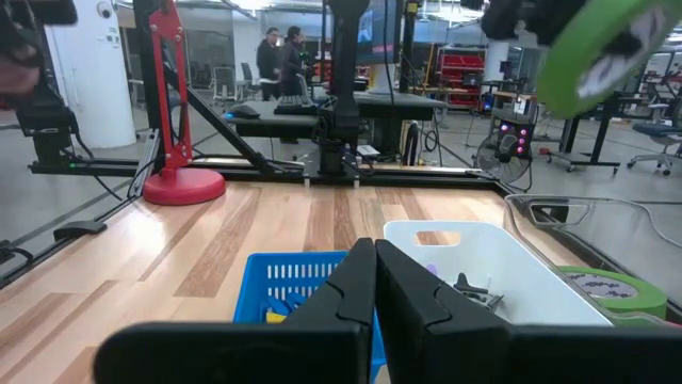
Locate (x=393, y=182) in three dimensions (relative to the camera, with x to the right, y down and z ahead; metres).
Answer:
(0.111, -0.025, 0.766)

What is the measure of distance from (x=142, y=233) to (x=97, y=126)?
11.892ft

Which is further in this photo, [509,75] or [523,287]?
[509,75]

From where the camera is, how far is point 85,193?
2.526 m

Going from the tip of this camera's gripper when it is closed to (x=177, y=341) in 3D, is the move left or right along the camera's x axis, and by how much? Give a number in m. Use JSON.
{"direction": "left", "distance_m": 0.027}

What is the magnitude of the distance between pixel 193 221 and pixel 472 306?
55.3 centimetres

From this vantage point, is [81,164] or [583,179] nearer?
[81,164]

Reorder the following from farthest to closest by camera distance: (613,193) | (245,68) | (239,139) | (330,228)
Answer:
(245,68) > (613,193) > (239,139) > (330,228)

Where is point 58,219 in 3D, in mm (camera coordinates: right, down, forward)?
(-1771, 155, 2126)

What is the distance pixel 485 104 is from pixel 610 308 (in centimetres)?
418.3

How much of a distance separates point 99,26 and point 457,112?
3.802 m

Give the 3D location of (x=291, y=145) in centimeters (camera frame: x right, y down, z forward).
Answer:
(-17.7, -16.5, 118.2)

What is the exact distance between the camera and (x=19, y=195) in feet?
7.933

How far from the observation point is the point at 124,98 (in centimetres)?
339.7

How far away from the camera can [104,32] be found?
3.182m

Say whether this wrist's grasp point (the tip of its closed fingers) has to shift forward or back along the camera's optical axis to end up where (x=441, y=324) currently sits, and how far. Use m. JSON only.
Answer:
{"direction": "back", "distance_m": 0.052}

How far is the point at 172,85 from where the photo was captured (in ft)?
2.071

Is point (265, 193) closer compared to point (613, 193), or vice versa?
point (265, 193)

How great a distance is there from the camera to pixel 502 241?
0.384m

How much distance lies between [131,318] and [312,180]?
456 millimetres

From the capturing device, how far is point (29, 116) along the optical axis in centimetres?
70.2

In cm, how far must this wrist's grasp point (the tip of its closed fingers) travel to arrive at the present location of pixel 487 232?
33.2

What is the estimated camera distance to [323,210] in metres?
0.617

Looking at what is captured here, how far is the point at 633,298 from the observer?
0.330 meters

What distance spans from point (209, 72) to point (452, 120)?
289.8 centimetres

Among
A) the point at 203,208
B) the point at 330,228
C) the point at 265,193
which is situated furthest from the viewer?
the point at 265,193

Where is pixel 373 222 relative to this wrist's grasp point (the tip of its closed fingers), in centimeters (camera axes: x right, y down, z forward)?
(4.0, 2.9, 47.3)
